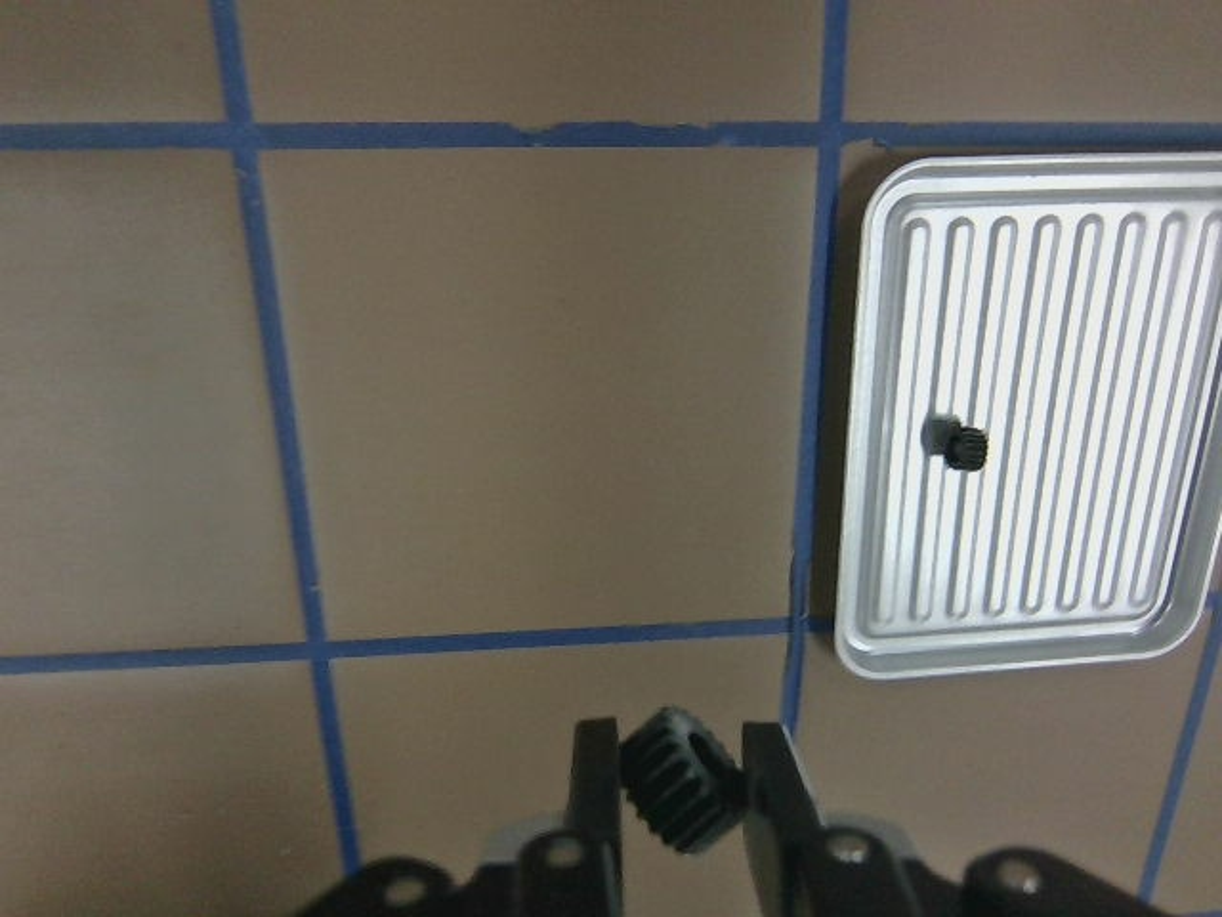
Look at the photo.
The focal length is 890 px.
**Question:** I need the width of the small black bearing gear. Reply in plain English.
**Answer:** A grasp on the small black bearing gear requires a jaw opening of about 1.9 centimetres.

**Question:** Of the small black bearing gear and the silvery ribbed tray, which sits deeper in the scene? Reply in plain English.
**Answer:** Seen from the camera, of the small black bearing gear and the silvery ribbed tray the further one is the silvery ribbed tray.

